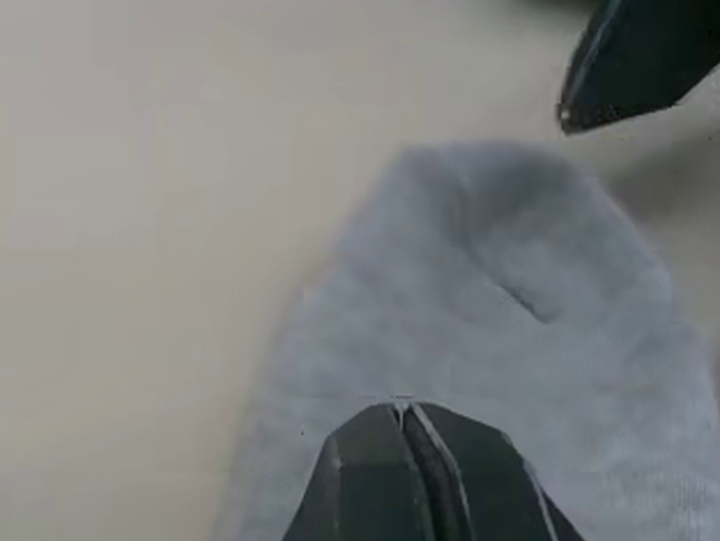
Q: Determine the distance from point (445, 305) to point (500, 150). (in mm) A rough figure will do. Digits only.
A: 39
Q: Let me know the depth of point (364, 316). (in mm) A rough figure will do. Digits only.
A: 164
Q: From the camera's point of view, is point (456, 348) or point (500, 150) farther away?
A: point (500, 150)
